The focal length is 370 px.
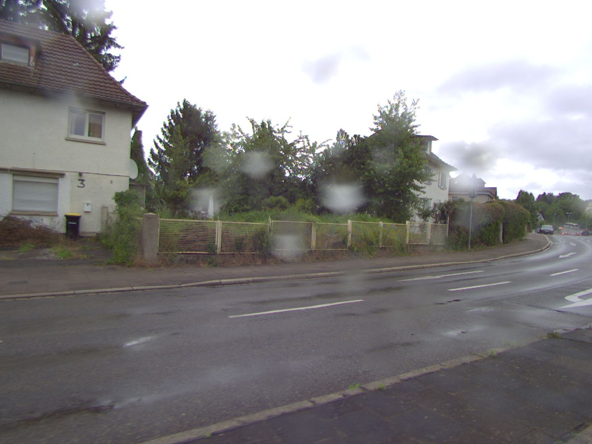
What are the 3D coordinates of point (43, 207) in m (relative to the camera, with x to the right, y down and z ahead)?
(-10.27, -0.56, 14.79)

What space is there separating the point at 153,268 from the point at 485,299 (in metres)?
8.32

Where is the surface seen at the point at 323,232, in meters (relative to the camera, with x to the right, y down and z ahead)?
(1.09, 0.39, 14.94)

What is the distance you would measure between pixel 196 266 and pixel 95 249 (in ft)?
13.3

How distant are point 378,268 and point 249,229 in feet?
15.4

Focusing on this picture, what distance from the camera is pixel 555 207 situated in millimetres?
5304

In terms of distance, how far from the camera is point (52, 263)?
9836 mm

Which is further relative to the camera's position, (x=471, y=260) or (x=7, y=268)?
(x=471, y=260)

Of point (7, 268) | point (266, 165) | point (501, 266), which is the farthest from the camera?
point (266, 165)

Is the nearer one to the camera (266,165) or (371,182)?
(371,182)

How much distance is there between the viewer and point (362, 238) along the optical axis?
16124 mm

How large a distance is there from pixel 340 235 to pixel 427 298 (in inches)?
293

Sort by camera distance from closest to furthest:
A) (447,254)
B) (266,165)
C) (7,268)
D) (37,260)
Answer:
(7,268) → (37,260) → (447,254) → (266,165)

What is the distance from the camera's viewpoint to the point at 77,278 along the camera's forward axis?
28.2ft

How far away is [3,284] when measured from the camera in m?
7.50

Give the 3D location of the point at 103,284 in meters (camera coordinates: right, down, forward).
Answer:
(-4.34, 1.36, 8.25)

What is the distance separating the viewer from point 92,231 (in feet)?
50.9

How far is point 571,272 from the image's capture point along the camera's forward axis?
5.19 meters

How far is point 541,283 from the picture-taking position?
17.6 feet

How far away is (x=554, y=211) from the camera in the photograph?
530 cm

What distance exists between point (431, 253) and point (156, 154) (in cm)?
3899

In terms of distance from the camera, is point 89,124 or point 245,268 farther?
point 89,124

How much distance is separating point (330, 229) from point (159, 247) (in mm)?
6885
